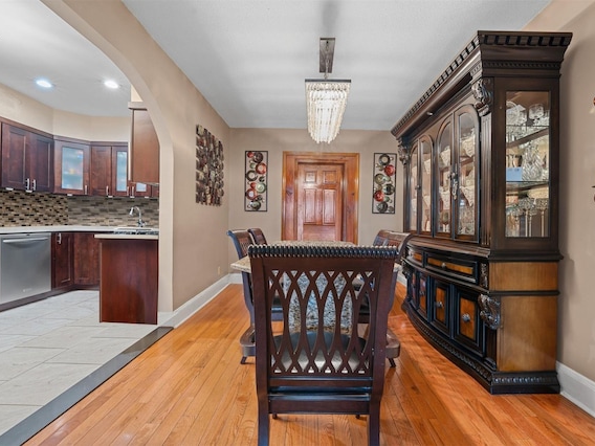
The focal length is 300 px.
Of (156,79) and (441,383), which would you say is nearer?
(441,383)

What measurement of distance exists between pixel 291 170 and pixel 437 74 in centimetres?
263

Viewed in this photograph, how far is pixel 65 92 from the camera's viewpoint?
3919 mm

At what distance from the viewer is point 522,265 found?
5.89 ft

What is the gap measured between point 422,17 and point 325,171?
10.1ft

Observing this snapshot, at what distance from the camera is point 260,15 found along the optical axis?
220cm

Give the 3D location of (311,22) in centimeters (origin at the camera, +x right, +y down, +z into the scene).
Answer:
(11, -153, 226)

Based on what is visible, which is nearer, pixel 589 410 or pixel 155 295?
pixel 589 410

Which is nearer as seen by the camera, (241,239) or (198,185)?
(241,239)

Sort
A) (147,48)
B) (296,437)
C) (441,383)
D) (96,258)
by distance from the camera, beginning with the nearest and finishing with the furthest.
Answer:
(296,437), (441,383), (147,48), (96,258)

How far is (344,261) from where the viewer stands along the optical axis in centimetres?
106

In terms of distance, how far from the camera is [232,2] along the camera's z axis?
82.3 inches

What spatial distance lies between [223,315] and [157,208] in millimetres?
2504

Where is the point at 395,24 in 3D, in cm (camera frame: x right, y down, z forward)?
(76, -153, 224)

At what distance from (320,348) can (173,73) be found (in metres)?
2.97

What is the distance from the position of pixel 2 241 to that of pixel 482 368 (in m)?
5.00

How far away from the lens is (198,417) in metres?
1.65

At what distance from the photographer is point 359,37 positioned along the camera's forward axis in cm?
242

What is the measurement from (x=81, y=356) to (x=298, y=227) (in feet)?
11.0

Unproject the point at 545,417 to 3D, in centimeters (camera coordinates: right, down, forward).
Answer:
(138, 108, 157)

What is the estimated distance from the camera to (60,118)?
4536mm

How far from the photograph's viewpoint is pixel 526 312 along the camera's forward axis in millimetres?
1801

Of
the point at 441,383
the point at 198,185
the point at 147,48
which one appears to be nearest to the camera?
the point at 441,383
